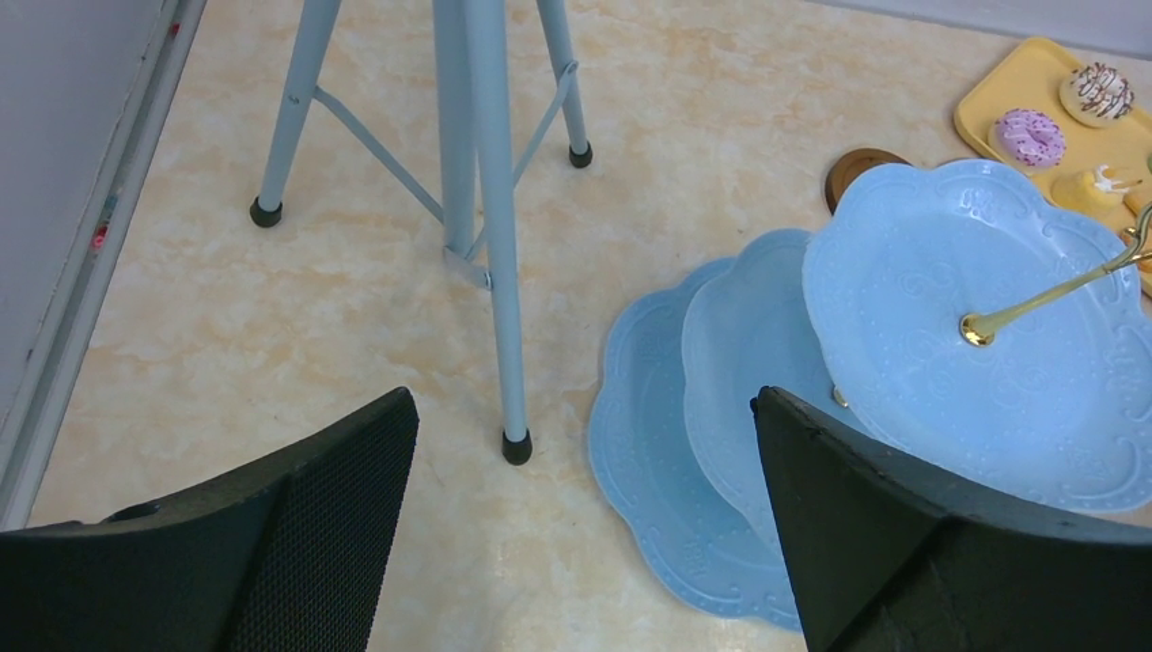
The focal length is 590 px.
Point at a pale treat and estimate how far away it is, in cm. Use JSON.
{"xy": [1098, 95], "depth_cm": 61.1}
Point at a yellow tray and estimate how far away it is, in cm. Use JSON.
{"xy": [1022, 82], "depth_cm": 63.7}
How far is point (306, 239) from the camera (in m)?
0.422
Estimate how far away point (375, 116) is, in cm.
47.2
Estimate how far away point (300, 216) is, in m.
0.428
